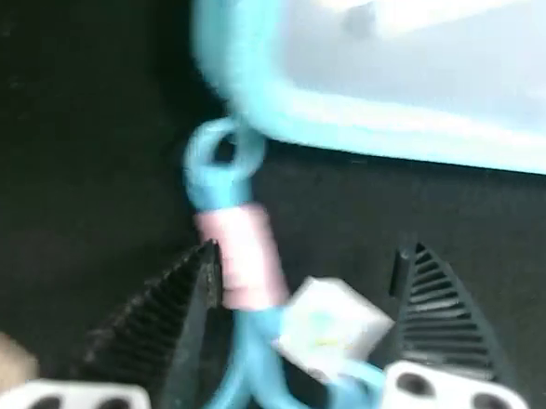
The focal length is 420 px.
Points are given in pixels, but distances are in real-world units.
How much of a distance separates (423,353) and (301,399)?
112 millimetres

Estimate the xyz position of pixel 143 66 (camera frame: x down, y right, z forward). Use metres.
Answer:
(-0.040, -0.037, 0.119)

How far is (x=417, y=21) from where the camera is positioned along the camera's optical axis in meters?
0.148

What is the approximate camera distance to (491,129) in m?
0.175

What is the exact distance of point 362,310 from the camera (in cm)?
17.6

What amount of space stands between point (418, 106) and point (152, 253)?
0.358 ft

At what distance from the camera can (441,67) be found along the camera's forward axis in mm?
157

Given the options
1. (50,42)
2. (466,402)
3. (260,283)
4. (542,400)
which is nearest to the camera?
(466,402)

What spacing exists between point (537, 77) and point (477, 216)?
0.062m

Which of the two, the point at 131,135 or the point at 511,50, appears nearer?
the point at 131,135

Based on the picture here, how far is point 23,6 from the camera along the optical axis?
0.104m

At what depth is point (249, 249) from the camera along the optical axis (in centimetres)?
14.2

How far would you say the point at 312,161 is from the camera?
5.85 inches

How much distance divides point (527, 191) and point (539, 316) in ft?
0.252

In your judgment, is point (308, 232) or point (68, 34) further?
point (308, 232)

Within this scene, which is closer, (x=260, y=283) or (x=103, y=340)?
(x=103, y=340)

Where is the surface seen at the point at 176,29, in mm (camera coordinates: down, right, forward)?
(-50, -28, 119)

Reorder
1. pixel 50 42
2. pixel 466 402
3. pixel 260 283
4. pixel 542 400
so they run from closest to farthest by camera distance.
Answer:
pixel 466 402
pixel 50 42
pixel 260 283
pixel 542 400

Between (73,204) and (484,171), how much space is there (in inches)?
6.28

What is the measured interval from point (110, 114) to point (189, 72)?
1.03 inches

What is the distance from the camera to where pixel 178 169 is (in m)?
0.131

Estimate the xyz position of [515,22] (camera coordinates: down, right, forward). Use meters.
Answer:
(-0.070, 0.093, 0.164)

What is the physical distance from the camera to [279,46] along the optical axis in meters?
0.131
